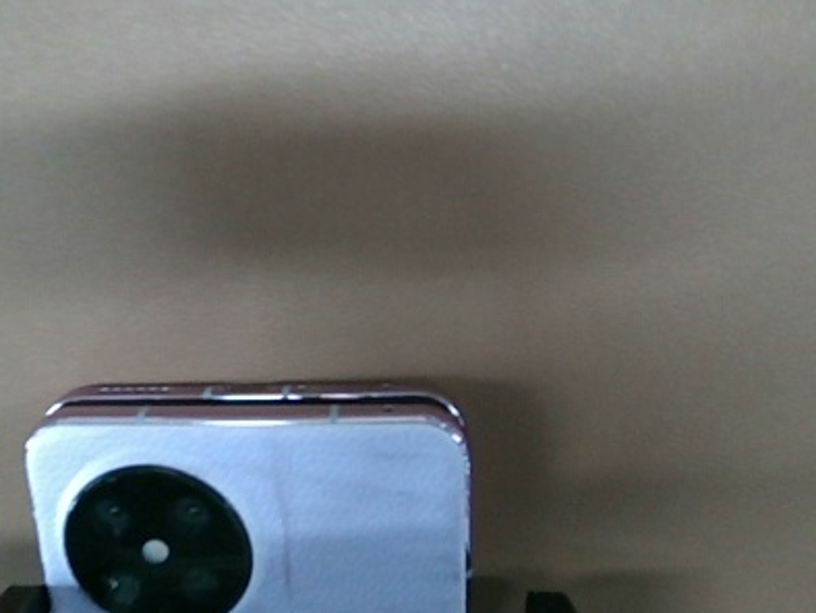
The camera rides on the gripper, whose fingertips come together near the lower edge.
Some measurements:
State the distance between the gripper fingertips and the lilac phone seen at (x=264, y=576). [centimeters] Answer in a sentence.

The distance separating the lilac phone seen at (x=264, y=576) from the fingertips is 3.4 centimeters.

